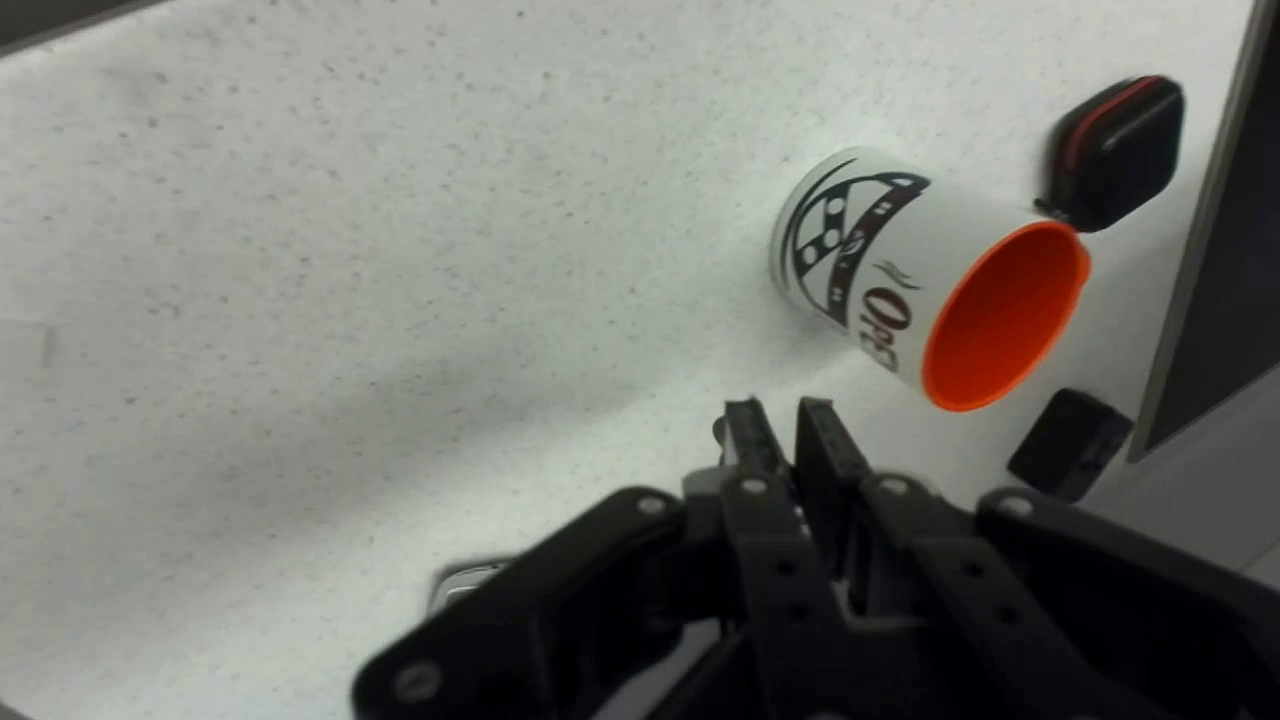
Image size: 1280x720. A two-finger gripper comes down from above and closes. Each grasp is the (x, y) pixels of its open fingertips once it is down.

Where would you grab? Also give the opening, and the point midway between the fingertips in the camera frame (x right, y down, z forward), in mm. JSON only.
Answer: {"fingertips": [[879, 386], [1014, 186]], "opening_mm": 90, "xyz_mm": [118, -28, 286]}

